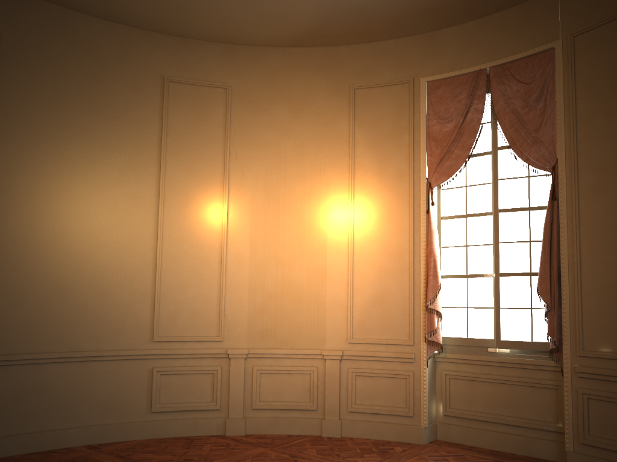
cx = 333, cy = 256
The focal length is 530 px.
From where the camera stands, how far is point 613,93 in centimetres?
437

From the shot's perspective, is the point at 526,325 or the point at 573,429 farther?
the point at 526,325

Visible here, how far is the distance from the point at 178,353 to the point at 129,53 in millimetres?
3171

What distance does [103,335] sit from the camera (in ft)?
17.3

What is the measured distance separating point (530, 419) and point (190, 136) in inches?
176

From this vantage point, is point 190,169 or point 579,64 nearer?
point 579,64

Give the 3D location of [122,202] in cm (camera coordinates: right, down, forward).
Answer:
(-215, -54, 545)

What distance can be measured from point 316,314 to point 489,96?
2.89 meters

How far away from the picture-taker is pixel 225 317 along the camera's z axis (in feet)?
18.7

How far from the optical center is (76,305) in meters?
5.16

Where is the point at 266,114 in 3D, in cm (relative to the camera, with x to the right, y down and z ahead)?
(-75, -157, 595)

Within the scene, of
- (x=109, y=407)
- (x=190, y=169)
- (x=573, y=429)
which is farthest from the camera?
(x=190, y=169)

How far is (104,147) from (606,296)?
4859 mm

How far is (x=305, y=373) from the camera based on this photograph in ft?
18.6

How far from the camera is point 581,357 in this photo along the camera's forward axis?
446cm

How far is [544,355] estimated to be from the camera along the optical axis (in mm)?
4911

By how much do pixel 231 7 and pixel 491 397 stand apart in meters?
4.59

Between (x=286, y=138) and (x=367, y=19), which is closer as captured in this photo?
(x=367, y=19)

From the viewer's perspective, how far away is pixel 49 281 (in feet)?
16.5

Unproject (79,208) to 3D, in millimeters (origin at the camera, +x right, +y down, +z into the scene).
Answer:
(-2486, -463, 5230)

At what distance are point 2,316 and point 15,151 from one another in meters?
1.50

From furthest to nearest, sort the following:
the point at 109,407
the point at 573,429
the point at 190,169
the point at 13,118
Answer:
the point at 190,169, the point at 109,407, the point at 13,118, the point at 573,429

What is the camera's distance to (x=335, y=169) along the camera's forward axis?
5850 mm
